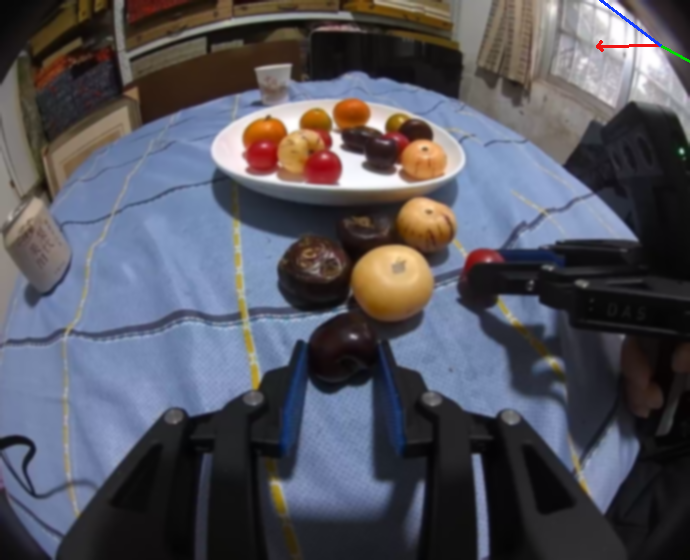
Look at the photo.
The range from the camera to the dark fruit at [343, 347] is 4in.
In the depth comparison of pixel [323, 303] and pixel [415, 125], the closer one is pixel [323, 303].
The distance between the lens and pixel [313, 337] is 5in.
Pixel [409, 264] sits 5in from the camera.
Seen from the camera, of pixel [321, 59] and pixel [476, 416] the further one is pixel [321, 59].
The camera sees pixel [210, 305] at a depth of 6in.
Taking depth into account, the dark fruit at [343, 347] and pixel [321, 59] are 55in apart.
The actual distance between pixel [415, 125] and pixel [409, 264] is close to 8in.
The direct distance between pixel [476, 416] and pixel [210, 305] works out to 6in.
